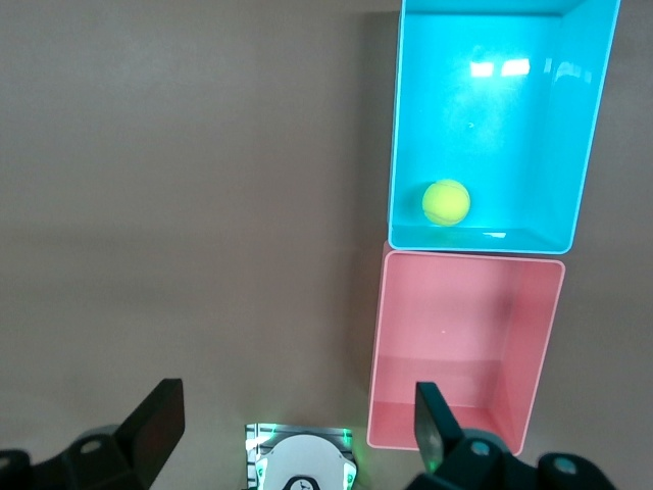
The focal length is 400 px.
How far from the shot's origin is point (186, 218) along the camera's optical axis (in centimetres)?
62.3

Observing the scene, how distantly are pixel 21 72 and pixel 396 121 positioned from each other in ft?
1.792

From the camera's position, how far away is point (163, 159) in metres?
0.599

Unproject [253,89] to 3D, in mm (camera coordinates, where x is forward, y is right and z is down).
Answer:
(567, -109, -227)

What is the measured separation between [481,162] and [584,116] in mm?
141

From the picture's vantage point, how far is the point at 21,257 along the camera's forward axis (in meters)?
0.650

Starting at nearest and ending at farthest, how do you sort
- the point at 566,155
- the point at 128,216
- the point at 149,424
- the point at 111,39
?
the point at 149,424 → the point at 566,155 → the point at 111,39 → the point at 128,216

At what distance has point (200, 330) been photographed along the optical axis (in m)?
0.678

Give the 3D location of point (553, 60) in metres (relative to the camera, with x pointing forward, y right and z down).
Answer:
(0.542, 0.311, -0.258)

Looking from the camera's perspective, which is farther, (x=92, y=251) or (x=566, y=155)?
(x=92, y=251)

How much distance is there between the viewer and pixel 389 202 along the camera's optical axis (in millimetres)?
551

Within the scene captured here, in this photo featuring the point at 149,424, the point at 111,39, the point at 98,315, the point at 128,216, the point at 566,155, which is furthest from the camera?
the point at 98,315

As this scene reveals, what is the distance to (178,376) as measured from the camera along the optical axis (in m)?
0.705

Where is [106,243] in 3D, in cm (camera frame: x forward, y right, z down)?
(63.9, -36.2, -0.5)

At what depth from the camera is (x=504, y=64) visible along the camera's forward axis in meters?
0.549

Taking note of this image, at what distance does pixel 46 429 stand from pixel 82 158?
530mm

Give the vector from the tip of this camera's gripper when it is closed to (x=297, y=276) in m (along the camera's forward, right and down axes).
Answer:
(0.480, -0.041, -0.012)

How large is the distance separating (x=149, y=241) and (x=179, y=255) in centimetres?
5.2

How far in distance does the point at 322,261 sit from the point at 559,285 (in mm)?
340

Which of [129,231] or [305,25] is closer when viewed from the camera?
[305,25]

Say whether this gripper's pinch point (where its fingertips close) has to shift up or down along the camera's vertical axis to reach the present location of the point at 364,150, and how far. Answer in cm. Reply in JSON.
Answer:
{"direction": "up", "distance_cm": 20.2}

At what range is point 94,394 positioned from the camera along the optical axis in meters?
0.723

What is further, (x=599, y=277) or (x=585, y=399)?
(x=585, y=399)

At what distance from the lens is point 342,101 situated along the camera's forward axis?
22.35 inches

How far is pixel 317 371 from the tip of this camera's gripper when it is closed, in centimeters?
55.3

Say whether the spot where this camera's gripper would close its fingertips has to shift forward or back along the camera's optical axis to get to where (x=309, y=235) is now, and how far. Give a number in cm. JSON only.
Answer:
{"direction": "forward", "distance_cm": 46.1}

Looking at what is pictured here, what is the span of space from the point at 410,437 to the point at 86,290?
1.957 ft
